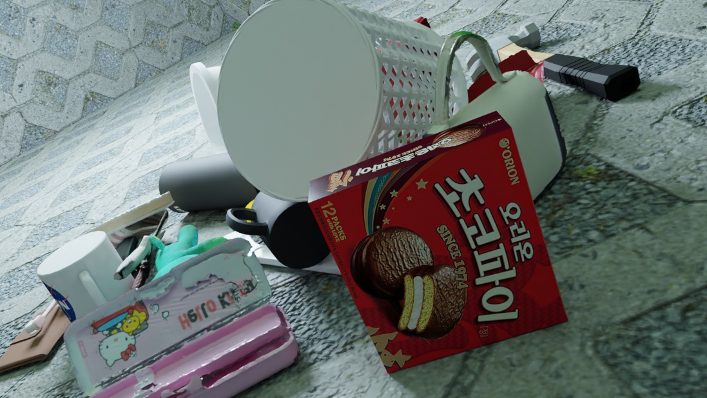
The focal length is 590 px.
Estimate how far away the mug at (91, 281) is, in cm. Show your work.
Edges: (50, 294), (119, 254)
Actual size ~ 9.7 cm
Size in pixels = sqrt((119 - 50)**2 + (294 - 254)**2) = 80 px
Distance = focal length * actual size / size in pixels = 590 * 9.7 / 80 = 71.5 cm
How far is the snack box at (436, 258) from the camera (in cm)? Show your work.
Edges: (403, 146), (471, 349)
Actual size ~ 15.0 cm
Size in pixels = sqrt((471 - 403)**2 + (349 - 146)**2) = 214 px
Distance = focal length * actual size / size in pixels = 590 * 15.0 / 214 = 41.4 cm
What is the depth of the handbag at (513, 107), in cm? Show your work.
Edges: (435, 75), (565, 156)
Actual size ~ 14.2 cm
Size in pixels = sqrt((565 - 435)**2 + (156 - 75)**2) = 153 px
Distance = focal length * actual size / size in pixels = 590 * 14.2 / 153 = 54.8 cm
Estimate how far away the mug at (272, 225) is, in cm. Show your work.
Edges: (234, 208), (316, 264)
Actual size ~ 10.4 cm
Size in pixels = sqrt((316 - 234)**2 + (264 - 208)**2) = 99 px
Distance = focal length * actual size / size in pixels = 590 * 10.4 / 99 = 62.0 cm
